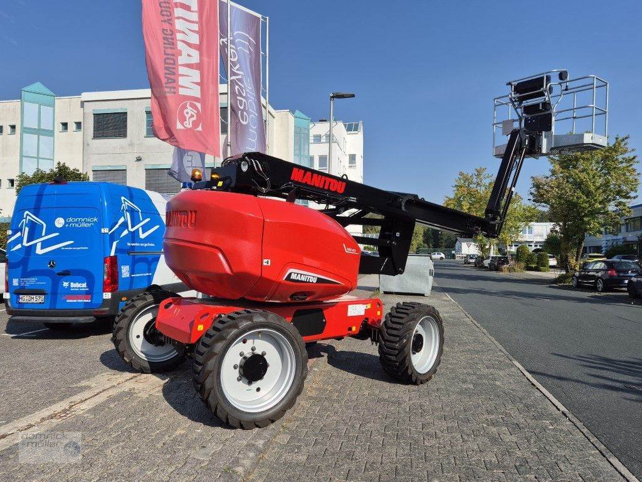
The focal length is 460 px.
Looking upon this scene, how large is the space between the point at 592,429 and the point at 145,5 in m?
11.1

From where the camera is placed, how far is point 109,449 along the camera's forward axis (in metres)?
3.34

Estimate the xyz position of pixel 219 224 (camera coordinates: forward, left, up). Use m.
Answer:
(4.05, 0.91, 0.14)

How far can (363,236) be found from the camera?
19.1ft

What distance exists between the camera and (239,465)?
315cm

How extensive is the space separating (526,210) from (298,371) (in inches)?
1978

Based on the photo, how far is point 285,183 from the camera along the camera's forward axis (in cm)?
451

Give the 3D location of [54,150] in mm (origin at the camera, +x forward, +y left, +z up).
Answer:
(33969, 19816, 6745)

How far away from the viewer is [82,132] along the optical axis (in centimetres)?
3234

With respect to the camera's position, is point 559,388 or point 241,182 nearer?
point 241,182

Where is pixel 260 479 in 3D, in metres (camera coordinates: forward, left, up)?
(3.01, 0.40, -1.57)

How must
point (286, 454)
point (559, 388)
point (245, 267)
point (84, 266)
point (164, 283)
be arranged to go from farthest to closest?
point (164, 283) → point (84, 266) → point (559, 388) → point (245, 267) → point (286, 454)

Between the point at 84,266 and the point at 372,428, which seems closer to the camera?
the point at 372,428

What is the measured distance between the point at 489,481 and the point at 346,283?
236 centimetres

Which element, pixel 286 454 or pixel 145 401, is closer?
pixel 286 454

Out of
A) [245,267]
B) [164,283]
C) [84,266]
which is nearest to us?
[245,267]

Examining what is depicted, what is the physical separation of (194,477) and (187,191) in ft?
8.39

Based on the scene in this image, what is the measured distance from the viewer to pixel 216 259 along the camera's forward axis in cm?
409

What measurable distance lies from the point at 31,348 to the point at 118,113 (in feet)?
84.5

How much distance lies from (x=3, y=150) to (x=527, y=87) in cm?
3835

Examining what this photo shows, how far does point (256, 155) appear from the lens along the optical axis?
432cm

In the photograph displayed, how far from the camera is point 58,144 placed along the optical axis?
111ft

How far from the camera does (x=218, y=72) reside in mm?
11359
